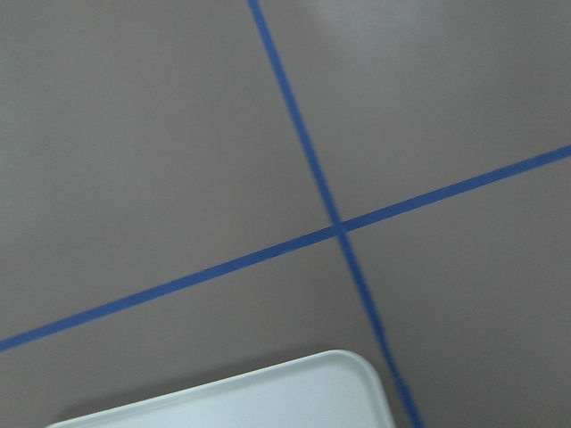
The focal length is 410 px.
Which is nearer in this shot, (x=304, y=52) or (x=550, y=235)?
(x=550, y=235)

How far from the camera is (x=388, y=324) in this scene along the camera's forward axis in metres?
0.361

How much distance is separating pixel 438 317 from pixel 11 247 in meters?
0.402

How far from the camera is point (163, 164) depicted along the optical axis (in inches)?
15.82

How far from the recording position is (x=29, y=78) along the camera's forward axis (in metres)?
0.430

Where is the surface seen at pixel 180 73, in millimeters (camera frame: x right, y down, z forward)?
(-106, -144, 418)

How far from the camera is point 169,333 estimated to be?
373mm

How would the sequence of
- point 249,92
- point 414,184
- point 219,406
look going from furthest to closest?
point 249,92, point 414,184, point 219,406

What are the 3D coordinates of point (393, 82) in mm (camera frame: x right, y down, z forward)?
(103, -129, 400)

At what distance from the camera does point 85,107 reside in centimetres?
41.9

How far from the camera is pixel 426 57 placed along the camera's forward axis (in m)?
0.402

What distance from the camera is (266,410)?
0.354 m

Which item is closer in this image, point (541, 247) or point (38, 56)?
point (541, 247)

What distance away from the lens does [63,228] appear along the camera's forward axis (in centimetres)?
39.8

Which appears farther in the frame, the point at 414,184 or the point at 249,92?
the point at 249,92

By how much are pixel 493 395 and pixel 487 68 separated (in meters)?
0.296

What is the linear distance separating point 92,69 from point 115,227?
169 mm

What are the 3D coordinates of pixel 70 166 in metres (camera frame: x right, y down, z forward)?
(-0.212, -0.050, 0.409)

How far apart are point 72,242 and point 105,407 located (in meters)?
0.153

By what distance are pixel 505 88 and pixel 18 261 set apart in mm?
491

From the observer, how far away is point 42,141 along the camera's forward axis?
1.364 feet

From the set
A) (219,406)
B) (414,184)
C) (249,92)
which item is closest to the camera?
(219,406)

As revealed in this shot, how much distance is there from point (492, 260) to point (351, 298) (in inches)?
5.03
